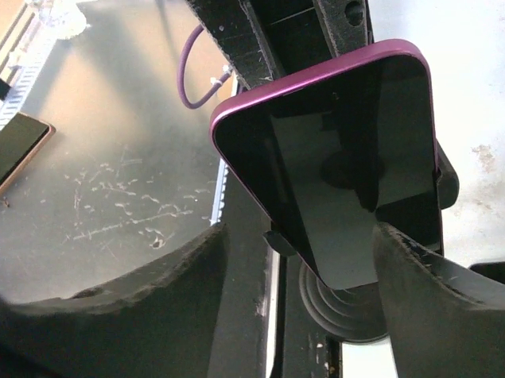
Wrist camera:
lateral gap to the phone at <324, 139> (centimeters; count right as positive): 0.9
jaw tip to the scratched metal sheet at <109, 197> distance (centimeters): 35.6
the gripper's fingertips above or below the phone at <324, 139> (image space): below
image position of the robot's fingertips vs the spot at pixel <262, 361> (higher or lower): higher
